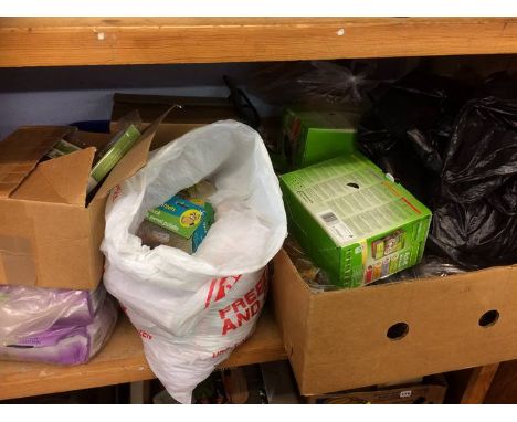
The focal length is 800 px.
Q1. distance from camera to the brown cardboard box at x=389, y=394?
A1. 158 cm

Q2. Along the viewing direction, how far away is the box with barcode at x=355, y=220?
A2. 126 cm

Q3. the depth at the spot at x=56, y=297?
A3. 125 cm

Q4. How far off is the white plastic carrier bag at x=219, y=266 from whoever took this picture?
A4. 120 cm

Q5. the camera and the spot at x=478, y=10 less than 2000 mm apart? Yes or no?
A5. yes

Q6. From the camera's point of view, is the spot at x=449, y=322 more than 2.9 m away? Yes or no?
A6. no

